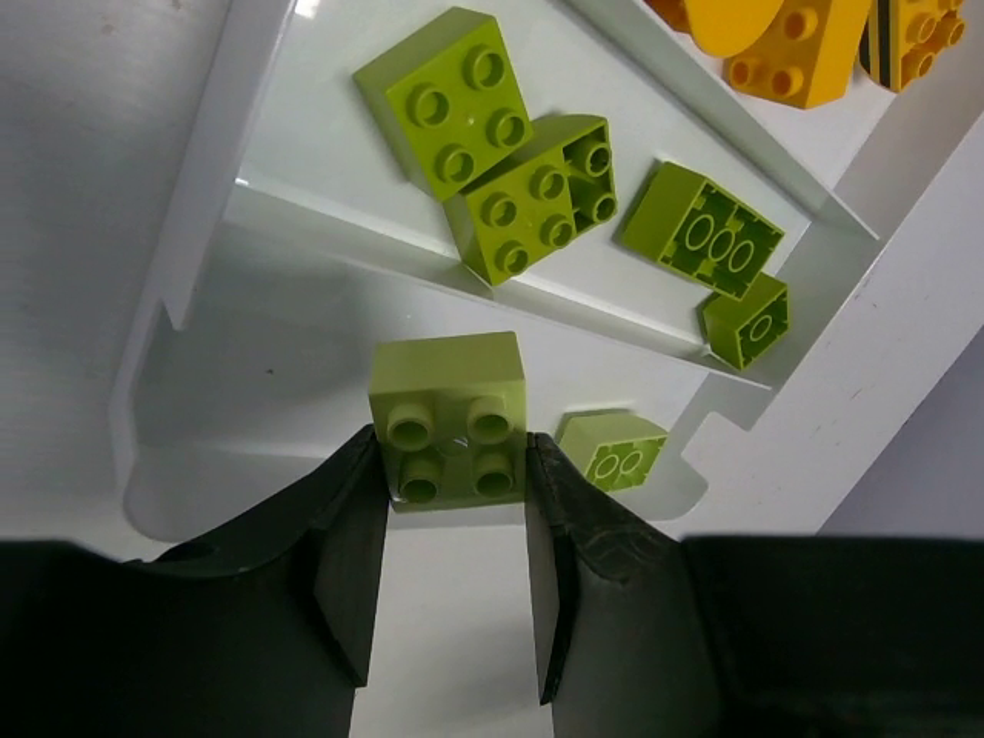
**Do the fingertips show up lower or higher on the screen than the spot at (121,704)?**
higher

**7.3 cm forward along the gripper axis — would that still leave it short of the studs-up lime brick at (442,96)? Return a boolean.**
false

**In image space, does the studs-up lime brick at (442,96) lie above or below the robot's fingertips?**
above

